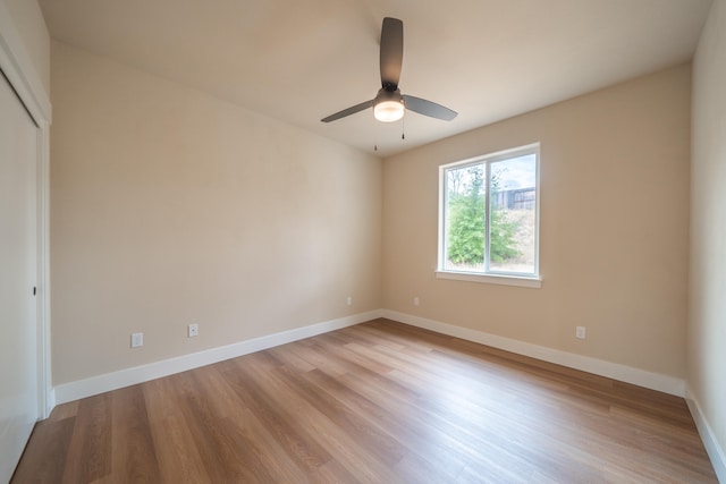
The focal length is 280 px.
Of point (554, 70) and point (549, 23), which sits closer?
point (549, 23)

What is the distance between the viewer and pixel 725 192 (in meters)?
1.54

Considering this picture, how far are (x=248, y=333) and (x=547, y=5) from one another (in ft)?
12.2

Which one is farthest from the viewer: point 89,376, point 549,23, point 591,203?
point 591,203

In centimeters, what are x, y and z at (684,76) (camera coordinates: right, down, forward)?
(256, -132, 225)

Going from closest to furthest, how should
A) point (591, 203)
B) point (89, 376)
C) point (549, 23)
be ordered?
1. point (549, 23)
2. point (89, 376)
3. point (591, 203)

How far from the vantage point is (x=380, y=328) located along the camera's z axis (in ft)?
13.4

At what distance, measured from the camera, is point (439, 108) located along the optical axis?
2.16 meters

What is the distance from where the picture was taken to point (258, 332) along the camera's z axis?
322 cm

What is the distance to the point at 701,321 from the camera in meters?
1.92

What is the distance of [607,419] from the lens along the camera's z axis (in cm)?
197

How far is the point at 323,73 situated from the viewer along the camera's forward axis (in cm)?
244

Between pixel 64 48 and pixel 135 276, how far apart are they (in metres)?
1.80

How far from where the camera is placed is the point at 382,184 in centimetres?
473

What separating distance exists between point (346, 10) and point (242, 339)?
10.2 feet

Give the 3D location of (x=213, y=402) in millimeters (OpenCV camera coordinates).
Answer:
(-1149, 1240, 2174)

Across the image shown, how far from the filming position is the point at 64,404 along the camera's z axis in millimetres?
2113

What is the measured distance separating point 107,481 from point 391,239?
3.84 m

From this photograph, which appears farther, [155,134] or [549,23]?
[155,134]

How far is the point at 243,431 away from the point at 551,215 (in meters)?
3.31

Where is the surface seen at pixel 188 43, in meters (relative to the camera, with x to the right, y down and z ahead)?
(-1.30, -1.49, 2.11)

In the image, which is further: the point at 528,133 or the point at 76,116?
the point at 528,133

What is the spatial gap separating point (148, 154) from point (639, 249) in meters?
4.37
